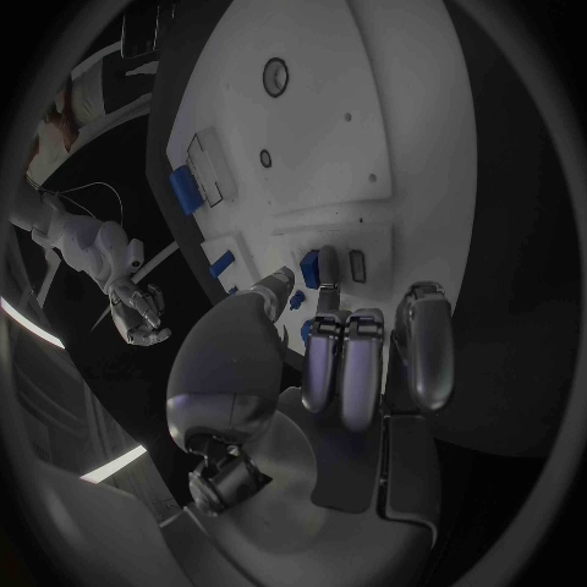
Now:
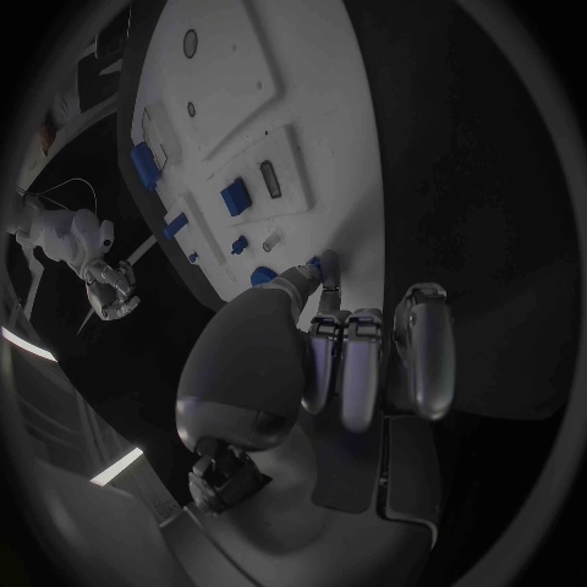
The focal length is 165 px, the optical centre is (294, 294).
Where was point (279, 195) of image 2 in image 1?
[363, 281]
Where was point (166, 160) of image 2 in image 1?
[221, 200]
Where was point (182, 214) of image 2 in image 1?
[229, 253]
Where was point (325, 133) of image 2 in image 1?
[421, 245]
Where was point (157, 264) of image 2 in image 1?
[176, 272]
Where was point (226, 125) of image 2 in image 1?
[316, 196]
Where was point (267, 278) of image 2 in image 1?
hidden
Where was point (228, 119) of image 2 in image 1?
[319, 191]
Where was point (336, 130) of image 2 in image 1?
[432, 246]
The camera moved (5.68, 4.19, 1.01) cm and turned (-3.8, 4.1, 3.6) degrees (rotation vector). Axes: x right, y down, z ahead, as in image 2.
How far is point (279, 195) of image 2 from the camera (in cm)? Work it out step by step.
In image 1: (363, 281)
Lens distortion: too large to triangulate
Depth by eye: about 11.8 cm
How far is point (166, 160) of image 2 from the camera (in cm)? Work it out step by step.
In image 1: (221, 200)
Lens distortion: too large to triangulate
Depth by eye: about 13.8 cm
